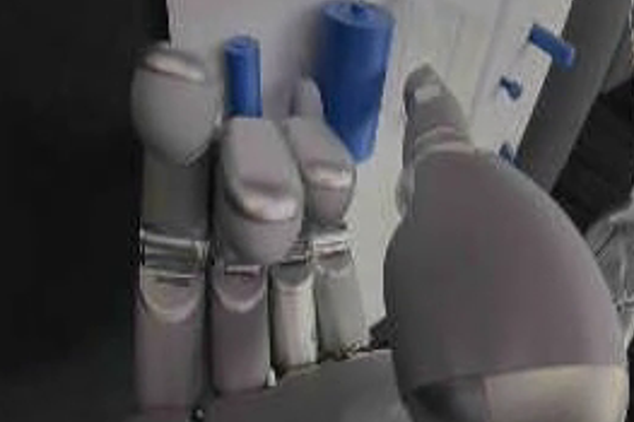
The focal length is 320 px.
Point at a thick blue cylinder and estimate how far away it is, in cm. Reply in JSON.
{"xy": [353, 34], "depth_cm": 13.1}
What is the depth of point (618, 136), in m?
2.047
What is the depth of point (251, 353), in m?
0.084
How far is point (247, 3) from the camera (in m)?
0.124
